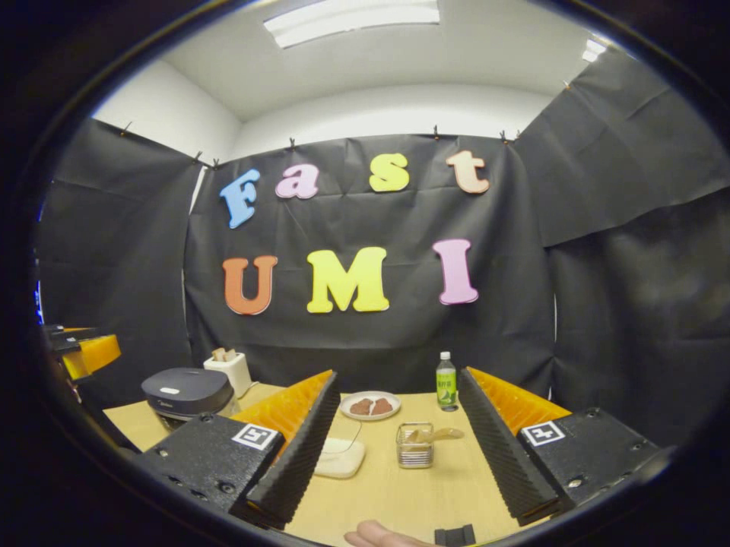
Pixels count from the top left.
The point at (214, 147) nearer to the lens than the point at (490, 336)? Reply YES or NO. NO
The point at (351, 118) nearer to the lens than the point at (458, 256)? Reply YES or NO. NO
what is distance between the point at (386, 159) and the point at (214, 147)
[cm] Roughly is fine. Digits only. 164
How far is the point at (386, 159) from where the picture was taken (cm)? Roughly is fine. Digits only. 110
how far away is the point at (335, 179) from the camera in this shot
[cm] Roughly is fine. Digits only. 111
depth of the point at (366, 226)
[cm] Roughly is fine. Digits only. 106
